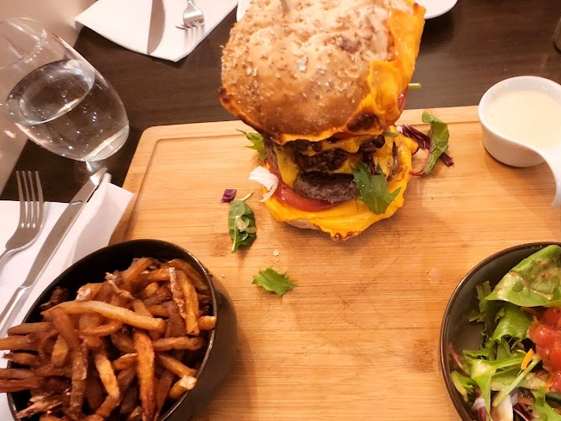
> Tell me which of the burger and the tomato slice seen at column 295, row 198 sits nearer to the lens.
burger
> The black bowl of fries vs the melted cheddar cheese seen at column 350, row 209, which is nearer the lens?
black bowl of fries
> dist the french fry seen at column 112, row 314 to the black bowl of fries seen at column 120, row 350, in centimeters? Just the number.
2.0
